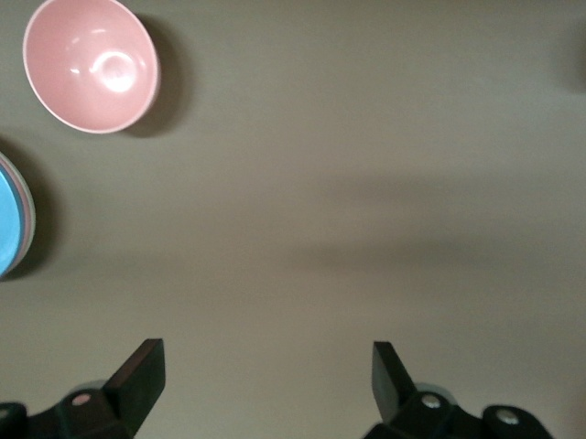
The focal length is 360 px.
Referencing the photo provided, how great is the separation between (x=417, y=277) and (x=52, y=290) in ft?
1.627

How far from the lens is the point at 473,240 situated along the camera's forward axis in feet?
1.504

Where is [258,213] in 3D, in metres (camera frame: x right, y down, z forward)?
(-0.046, -0.009, 0.450)

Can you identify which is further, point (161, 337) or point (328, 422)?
point (328, 422)

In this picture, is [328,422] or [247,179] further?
[328,422]

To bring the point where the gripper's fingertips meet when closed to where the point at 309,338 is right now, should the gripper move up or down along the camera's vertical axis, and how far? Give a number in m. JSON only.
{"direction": "down", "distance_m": 0.105}

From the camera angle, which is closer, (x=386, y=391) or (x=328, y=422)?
(x=386, y=391)

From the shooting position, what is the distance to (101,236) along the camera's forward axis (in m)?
0.461

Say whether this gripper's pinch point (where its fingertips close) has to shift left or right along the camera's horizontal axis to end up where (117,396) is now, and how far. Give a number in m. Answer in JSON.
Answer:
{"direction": "left", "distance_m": 0.046}

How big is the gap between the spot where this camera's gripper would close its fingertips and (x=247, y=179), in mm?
301

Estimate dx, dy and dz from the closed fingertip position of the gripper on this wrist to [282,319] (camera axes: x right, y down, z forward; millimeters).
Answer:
(-7, 76, 323)

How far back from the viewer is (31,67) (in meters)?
0.360

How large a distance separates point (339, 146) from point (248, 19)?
0.579 feet

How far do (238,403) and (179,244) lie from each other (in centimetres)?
25.8

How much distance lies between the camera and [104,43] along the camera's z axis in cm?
38.8

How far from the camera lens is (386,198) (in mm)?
444

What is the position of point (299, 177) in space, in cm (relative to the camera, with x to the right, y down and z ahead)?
(0.6, -5.3, 43.8)

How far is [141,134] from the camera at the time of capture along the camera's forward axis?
0.428 m

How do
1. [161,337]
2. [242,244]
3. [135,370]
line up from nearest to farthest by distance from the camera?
1. [135,370]
2. [242,244]
3. [161,337]

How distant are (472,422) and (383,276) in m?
0.373

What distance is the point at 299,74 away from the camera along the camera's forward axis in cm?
41.0

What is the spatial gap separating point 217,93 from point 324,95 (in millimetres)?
126

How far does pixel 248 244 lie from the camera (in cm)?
46.0

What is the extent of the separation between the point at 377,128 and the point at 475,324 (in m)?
0.303

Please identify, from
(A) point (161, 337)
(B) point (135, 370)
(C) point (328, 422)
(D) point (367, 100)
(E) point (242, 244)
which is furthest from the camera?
(C) point (328, 422)

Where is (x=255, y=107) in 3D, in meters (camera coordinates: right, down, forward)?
(-0.047, -0.135, 0.419)

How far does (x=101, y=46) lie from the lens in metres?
0.389
